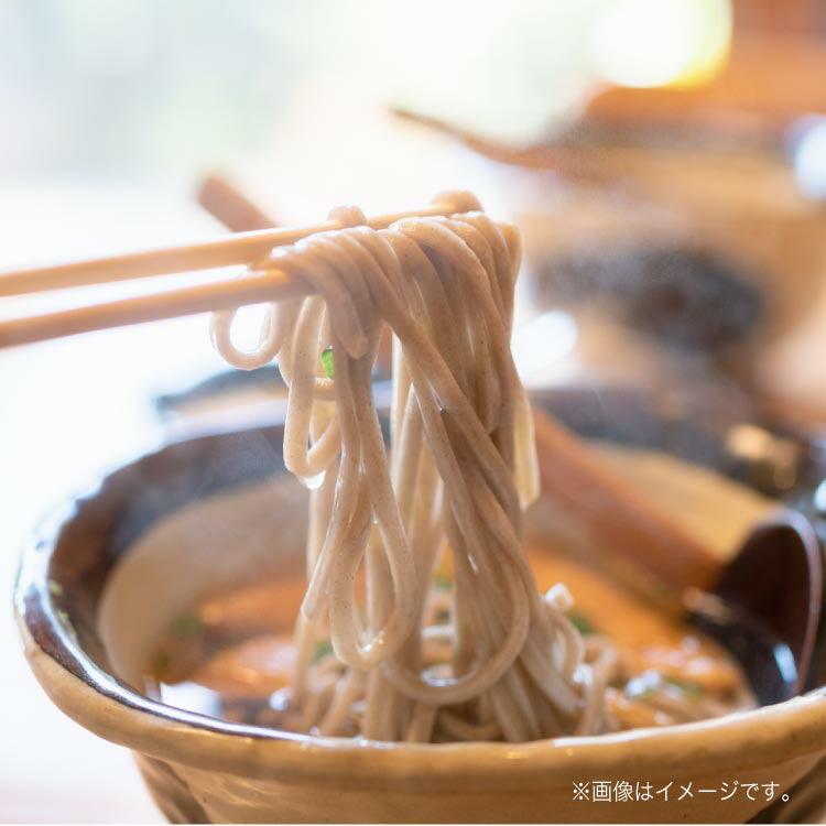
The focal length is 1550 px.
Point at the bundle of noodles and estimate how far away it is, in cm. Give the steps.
Location: (420, 493)
Edge pixels: (358, 212), (455, 736)
Size in pixels = sqrt((455 - 358)**2 + (736 - 212)**2) = 533 px
Physical size ~ 12.0 cm
Depth = focal length * physical size / size in pixels = 1550 * 12.0 / 533 = 34.9 cm
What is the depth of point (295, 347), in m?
0.337
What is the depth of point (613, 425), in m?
0.493
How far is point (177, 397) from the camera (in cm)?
53.4
